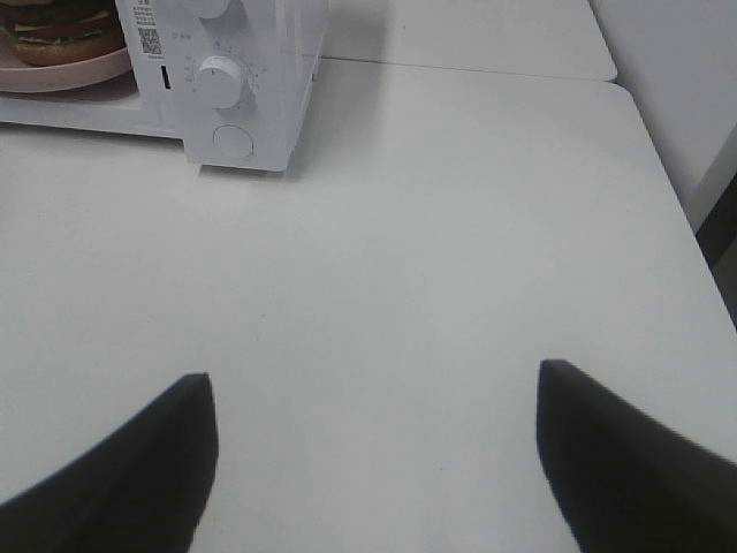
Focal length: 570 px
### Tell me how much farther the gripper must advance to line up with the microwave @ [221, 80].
37.3 centimeters

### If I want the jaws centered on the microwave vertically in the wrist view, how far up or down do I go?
Up by 4.5 centimeters

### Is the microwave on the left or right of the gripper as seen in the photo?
Left

